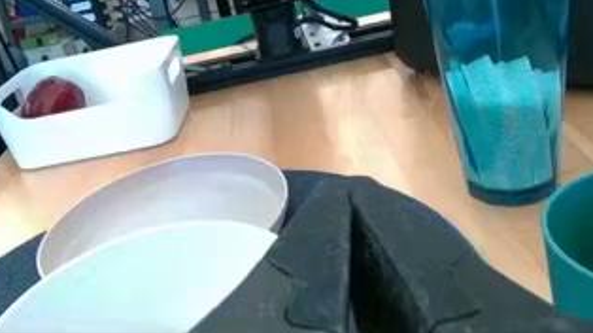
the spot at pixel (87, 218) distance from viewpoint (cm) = 49
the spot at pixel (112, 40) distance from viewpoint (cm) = 74
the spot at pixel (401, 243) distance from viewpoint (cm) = 8
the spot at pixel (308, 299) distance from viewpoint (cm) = 7
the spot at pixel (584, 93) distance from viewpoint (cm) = 54
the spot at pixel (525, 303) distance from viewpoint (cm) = 7
